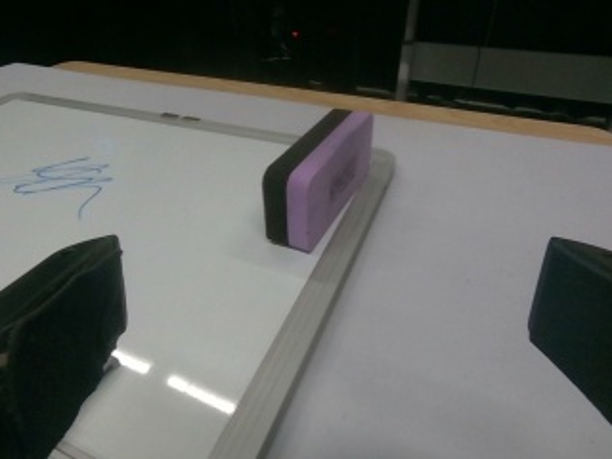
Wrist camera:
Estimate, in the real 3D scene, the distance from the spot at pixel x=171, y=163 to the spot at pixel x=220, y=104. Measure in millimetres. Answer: 154 millimetres
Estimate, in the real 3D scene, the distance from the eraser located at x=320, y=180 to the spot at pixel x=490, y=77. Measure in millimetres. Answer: 1629 millimetres
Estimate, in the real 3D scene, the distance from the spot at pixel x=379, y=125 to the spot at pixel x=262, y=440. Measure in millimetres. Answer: 330 millimetres
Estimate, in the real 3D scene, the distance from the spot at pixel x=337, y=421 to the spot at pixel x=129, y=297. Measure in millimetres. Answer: 125 millimetres
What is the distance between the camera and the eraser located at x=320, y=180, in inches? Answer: 9.1 inches
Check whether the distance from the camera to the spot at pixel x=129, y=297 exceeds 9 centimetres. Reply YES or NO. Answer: YES
